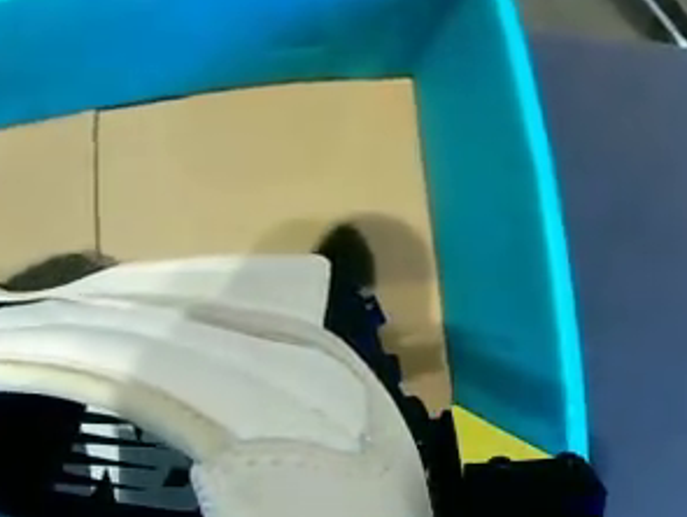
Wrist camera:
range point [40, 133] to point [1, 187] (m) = 0.046
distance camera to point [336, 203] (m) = 0.295
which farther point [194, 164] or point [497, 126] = point [194, 164]
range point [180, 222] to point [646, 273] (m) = 0.330
